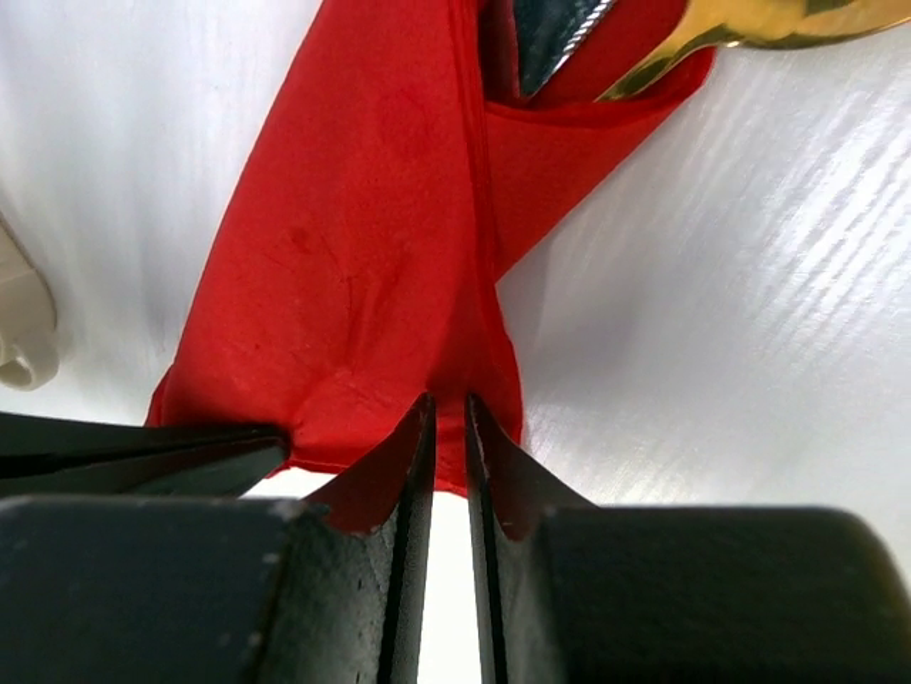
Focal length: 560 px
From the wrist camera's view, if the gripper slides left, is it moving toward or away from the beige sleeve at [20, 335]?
toward
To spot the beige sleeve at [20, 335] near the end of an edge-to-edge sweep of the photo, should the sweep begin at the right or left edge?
right
